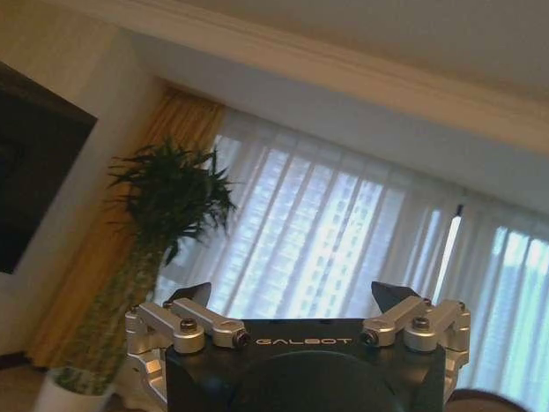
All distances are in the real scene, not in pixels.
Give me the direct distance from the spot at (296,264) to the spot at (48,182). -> roughly 159.8cm
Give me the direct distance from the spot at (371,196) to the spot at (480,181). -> roughly 71.8cm
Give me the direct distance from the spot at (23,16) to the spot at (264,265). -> roughly 221.3cm
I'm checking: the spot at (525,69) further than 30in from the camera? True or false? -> True.
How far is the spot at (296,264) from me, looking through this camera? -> Maybe 249.8cm.
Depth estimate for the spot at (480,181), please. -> Approximately 217.0cm.
